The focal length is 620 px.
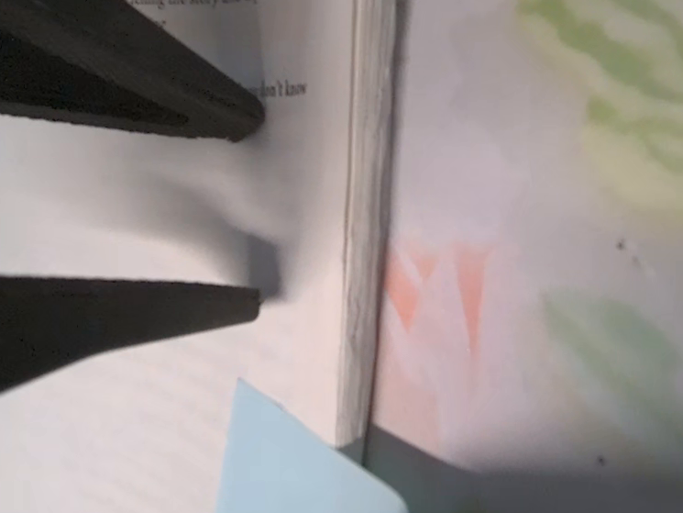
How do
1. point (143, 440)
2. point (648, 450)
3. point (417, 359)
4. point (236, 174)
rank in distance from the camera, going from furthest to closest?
point (143, 440)
point (236, 174)
point (417, 359)
point (648, 450)

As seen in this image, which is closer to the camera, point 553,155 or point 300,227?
point 553,155

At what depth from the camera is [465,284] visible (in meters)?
0.10

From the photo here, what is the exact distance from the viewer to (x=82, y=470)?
17.0cm

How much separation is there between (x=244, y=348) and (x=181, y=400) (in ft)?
0.08

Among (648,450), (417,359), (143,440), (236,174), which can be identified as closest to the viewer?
(648,450)

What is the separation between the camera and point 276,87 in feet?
0.39

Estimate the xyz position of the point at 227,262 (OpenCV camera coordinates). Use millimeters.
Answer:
(-23, 1, 131)

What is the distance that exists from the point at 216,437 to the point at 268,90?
0.07 metres

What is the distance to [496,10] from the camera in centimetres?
9.2

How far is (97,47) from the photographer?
99mm

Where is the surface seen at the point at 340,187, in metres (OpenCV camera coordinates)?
(0.000, -0.012, 0.111)

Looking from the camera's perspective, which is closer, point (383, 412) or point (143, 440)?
point (383, 412)

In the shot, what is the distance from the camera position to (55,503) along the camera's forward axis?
179 mm

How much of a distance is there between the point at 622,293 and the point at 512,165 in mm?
23

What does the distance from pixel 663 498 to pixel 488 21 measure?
0.221 ft

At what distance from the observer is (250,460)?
5.18 inches

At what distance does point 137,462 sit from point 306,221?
0.251ft

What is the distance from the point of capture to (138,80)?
0.345 ft

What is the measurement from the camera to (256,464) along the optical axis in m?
0.13

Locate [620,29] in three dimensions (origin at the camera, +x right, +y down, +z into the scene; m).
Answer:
(0.039, -0.029, 0.080)

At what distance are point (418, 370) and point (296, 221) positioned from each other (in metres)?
0.04
